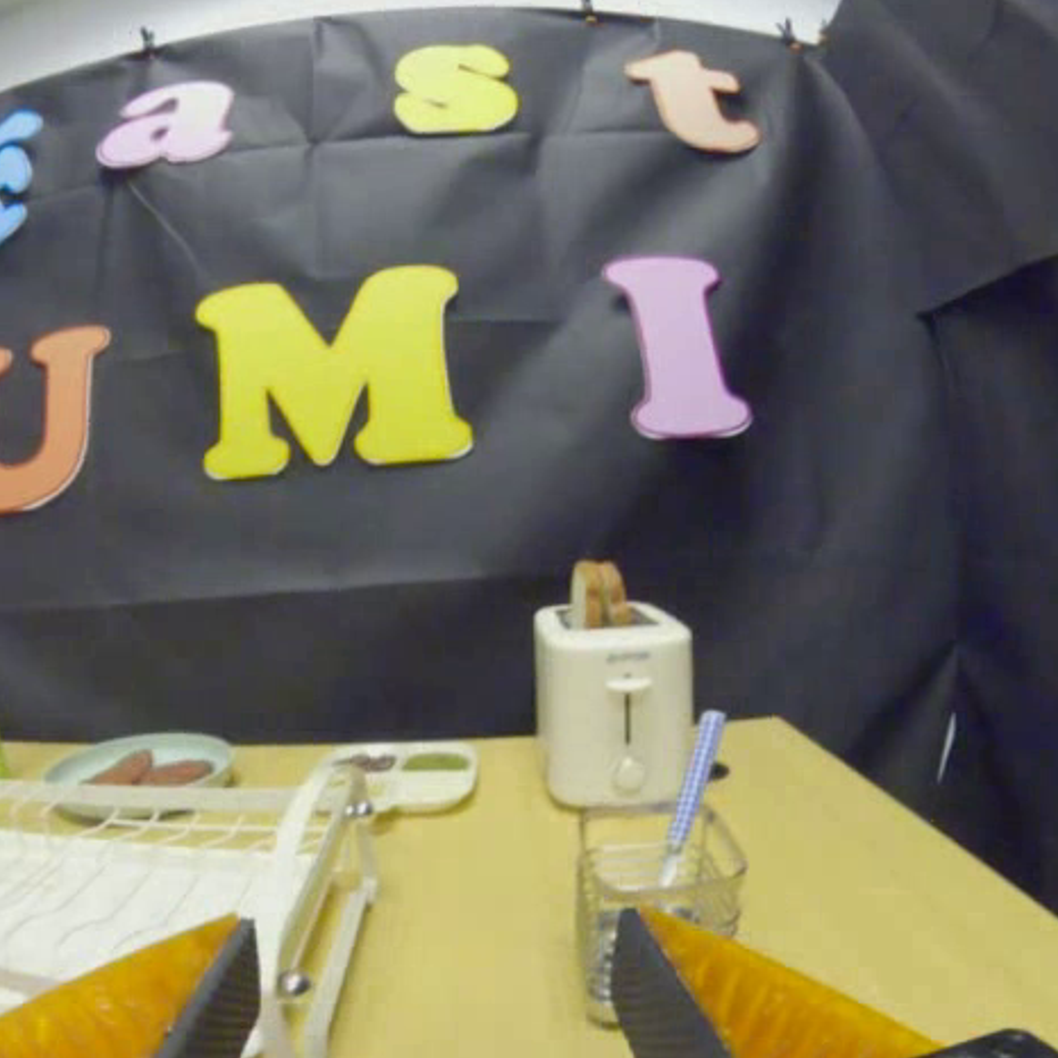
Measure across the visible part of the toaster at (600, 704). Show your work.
Physical size ≈ 13.0 cm
Edge pixels: (536, 707), (690, 702)
Apparent size = √((690 - 536)² + (707 - 702)²) = 154 px
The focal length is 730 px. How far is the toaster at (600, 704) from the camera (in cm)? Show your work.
Depth = focal length × physical size / apparent size = 730 × 13.0 / 154 = 61.6 cm
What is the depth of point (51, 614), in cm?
94.8
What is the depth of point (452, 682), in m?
0.95
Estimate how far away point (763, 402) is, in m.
0.89
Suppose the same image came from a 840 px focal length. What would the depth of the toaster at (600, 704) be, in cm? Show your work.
Depth = focal length × physical size / apparent size = 840 × 13.0 / 154 = 70.9 cm
